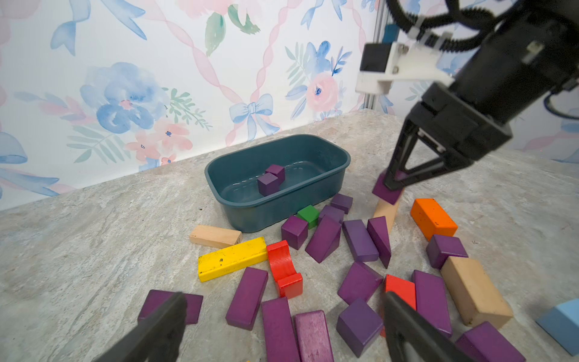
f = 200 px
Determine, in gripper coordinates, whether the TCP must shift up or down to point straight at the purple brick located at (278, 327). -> down
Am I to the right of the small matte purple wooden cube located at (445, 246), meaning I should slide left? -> no
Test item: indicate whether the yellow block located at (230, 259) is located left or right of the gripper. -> left
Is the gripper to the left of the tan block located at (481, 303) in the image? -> yes
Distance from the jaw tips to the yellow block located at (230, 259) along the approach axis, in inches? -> 5.2 inches
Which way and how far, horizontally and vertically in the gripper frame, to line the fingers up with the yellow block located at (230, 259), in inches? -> 2.8 inches left, 4.5 inches down
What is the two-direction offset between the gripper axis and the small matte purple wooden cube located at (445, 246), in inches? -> 7.6 inches right, 3.4 inches down
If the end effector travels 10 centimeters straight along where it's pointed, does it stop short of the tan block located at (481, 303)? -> no
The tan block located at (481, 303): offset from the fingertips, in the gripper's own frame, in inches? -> 7.4 inches right, 3.7 inches down, 2.4 inches forward
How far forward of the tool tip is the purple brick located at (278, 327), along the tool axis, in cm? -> 5.6 centimeters
